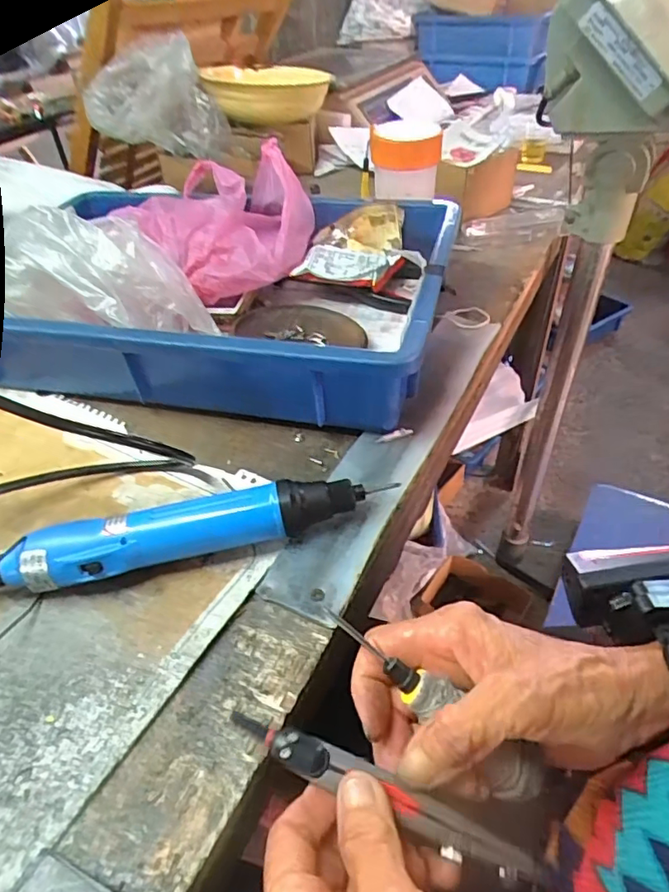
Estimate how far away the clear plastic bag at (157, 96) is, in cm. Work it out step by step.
Edge pixels: (86, 117), (225, 117)
Physical size parallel to the image plane ≈ 17.8 cm
Size in the image = 225 − 86 = 139 px
Focal length ≈ 560 px
Depth = focal length × physical size / size in the image = 560 × 17.8 / 139 = 71.7 cm
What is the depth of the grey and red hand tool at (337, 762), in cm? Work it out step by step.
Edge pixels: (231, 715), (540, 878)
Physical size parallel to the image plane ≈ 13.8 cm
Size in the image = √((540 − 231)² + (878 − 715)²) = 349 px
Depth = focal length × physical size / size in the image = 560 × 13.8 / 349 = 22.1 cm
